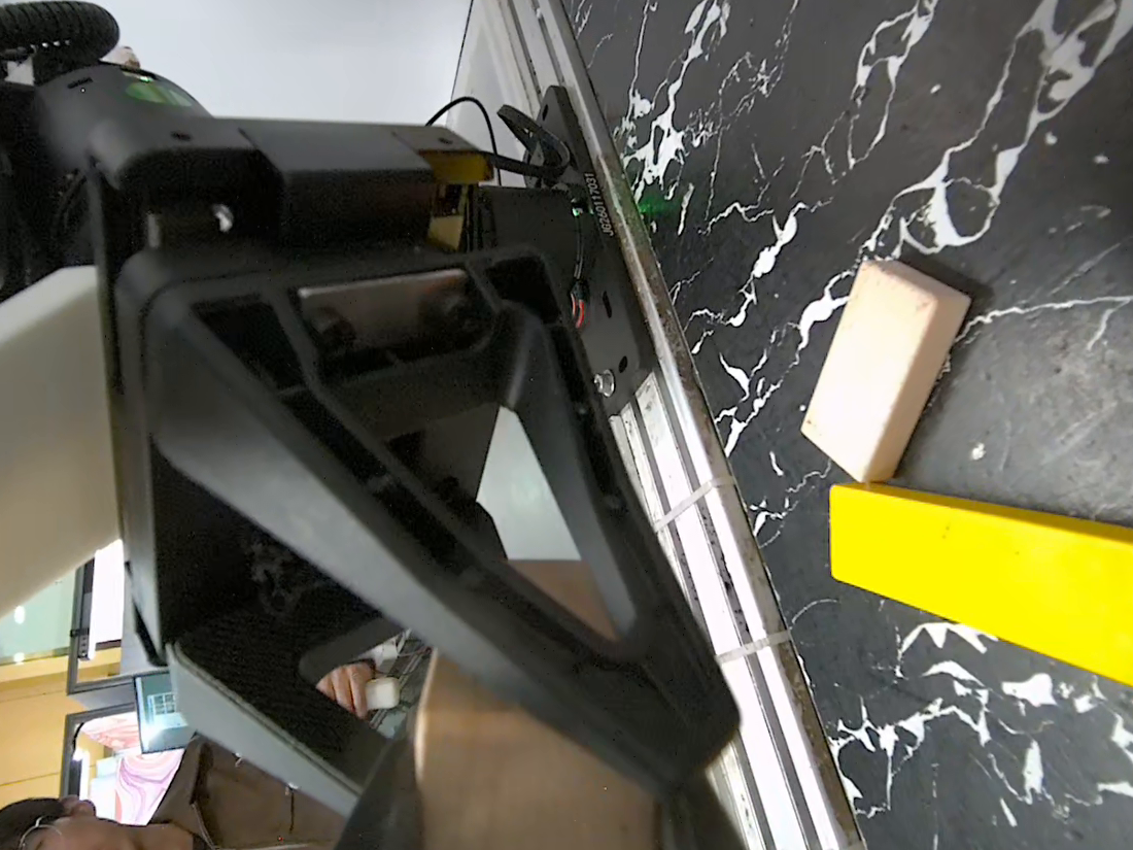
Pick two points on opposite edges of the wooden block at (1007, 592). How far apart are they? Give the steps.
Actual size ≈ 3.2 cm
Edges: (1000, 637), (1022, 510)
Size in pixels = √((1022 − 1000)² + (637 − 510)²) = 129 px
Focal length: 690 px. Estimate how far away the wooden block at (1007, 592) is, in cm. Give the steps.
Distance = focal length × actual size / size in pixels = 690 × 3.2 / 129 = 17.1 cm
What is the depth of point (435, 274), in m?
0.115
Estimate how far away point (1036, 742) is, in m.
0.184
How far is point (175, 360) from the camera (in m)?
0.090
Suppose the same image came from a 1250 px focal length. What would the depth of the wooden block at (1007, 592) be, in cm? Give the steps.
Distance = focal length × actual size / size in pixels = 1250 × 3.2 / 129 = 31.0 cm
